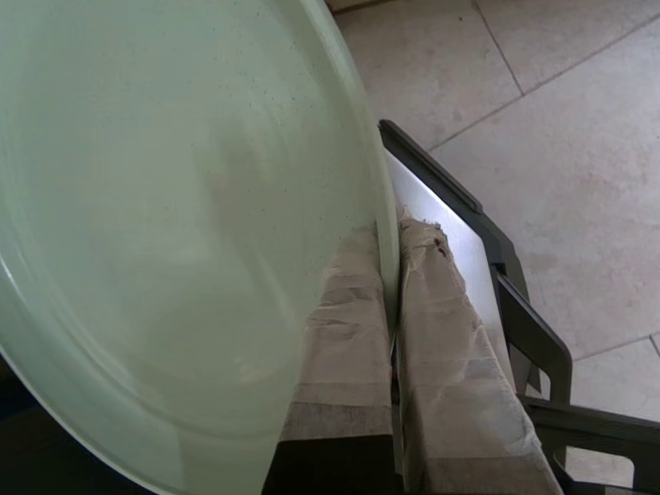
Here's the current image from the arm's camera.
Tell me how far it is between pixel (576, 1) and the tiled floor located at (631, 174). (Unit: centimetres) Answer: 20.4 cm
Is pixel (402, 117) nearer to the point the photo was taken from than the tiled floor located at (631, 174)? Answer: no
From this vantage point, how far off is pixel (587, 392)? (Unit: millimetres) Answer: 643 mm
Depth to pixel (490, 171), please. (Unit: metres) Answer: 0.649 m
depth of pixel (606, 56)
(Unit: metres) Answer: 0.565 m
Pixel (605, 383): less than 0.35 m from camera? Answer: no
